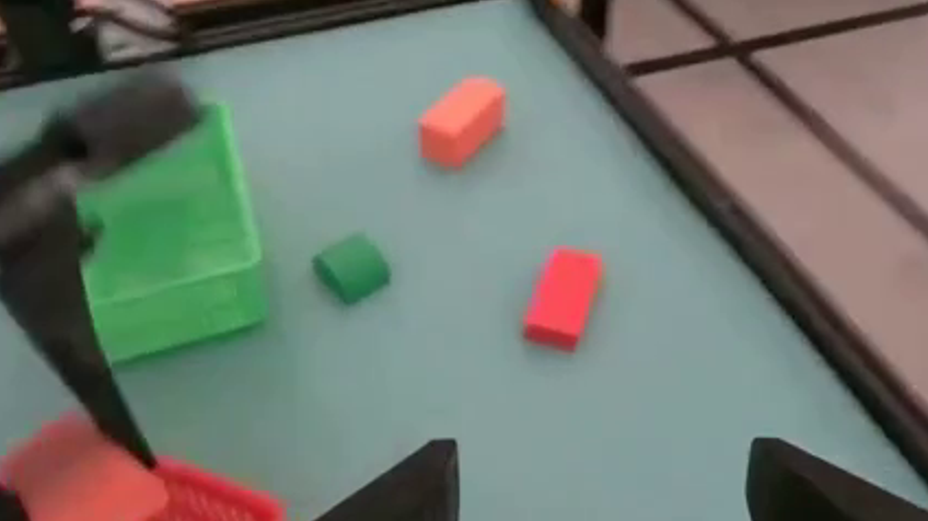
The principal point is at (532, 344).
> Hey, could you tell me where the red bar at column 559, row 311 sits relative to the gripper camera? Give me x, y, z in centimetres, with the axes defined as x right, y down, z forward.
(1.3, -1.7, 37.7)
